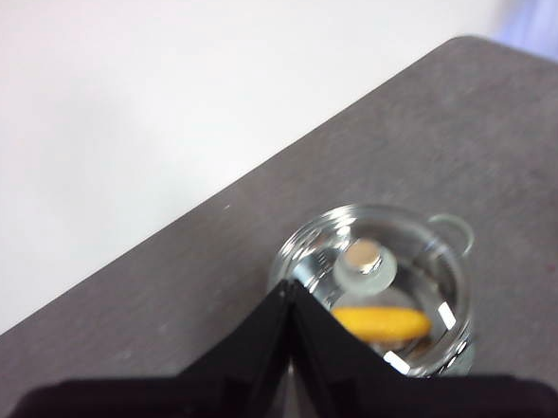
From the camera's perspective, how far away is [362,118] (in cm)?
94.7

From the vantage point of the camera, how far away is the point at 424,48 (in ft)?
3.343

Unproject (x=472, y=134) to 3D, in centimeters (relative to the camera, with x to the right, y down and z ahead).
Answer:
(38.1, -14.8, 84.2)

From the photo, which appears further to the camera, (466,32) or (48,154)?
(466,32)

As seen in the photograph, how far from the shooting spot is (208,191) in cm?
87.2

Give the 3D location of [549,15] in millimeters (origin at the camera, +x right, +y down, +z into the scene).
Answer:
(746, -535, 1171)

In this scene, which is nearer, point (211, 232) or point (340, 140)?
point (211, 232)

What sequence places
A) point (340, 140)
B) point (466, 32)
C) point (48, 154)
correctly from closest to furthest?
point (48, 154) → point (340, 140) → point (466, 32)

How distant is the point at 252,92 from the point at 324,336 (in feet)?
2.463

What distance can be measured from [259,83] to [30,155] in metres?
0.394

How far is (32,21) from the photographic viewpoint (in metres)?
0.548

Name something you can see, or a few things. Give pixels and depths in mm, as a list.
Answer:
- corn (382, 323): 536 mm
- pot (460, 297): 487 mm
- lid (377, 268): 476 mm

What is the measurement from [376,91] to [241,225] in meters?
0.465

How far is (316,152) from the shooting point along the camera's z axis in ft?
2.978

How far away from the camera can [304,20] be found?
2.566 ft

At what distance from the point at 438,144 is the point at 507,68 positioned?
289 mm

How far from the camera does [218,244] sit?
2.634ft

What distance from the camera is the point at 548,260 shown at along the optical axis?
0.635 metres
